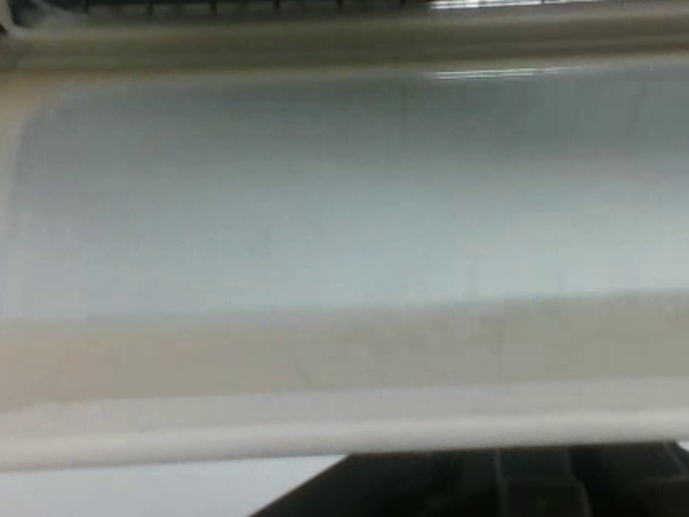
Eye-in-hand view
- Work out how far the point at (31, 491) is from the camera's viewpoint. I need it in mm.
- about 387 millimeters
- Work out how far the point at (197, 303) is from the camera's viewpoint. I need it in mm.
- about 396 millimeters
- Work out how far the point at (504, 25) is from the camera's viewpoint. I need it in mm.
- about 390 millimeters
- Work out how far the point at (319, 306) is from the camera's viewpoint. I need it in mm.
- about 394 millimeters
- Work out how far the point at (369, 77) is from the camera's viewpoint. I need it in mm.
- about 407 millimeters
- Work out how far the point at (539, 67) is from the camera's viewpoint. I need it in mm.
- about 407 millimeters
